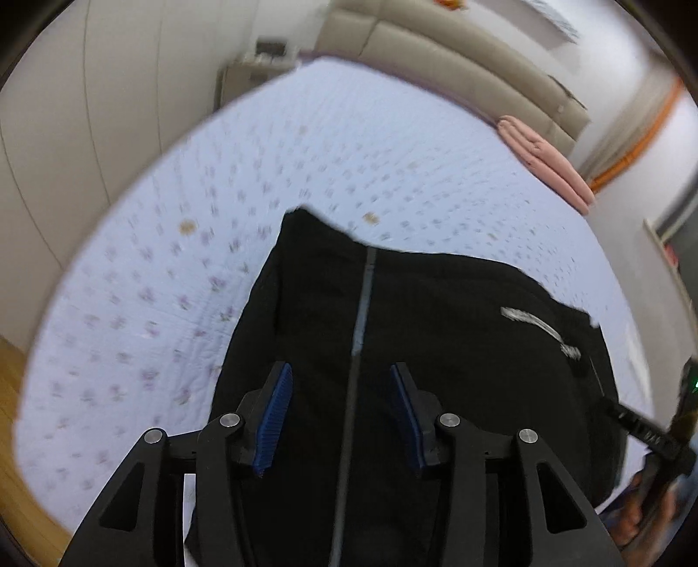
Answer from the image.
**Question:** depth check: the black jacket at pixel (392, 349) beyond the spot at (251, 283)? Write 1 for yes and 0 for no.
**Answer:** 0

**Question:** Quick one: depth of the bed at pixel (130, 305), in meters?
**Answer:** 0.192 meters

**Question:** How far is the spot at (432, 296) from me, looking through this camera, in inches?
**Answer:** 7.7 inches

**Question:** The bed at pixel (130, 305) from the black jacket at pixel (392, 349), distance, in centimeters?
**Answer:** 23.2 centimeters

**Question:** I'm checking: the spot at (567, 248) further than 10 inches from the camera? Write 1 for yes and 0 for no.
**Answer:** 1

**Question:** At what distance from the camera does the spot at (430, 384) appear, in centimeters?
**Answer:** 15.6 centimeters

